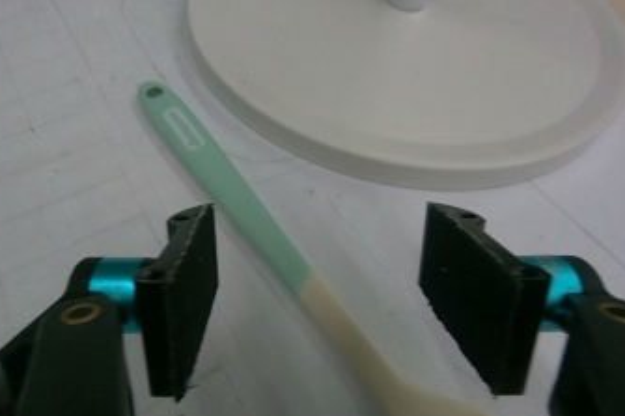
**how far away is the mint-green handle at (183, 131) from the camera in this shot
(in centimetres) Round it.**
16 cm

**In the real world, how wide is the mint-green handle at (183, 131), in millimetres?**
12 mm

